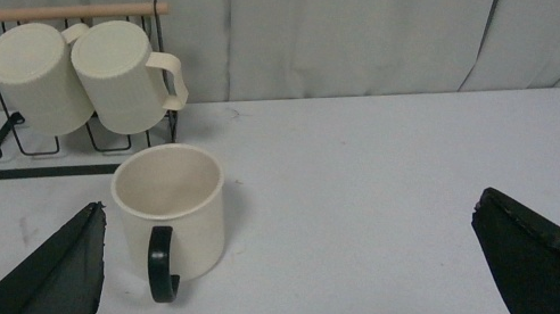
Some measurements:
Guess the length of the cup at (x=167, y=188).
Answer:
4.6 inches.
Would you say the cup at (x=167, y=188) is wider than 2 inches?
Answer:
Yes.
How far off is the cup at (x=167, y=188) from whoever took this picture?
Answer:
17.4 inches.
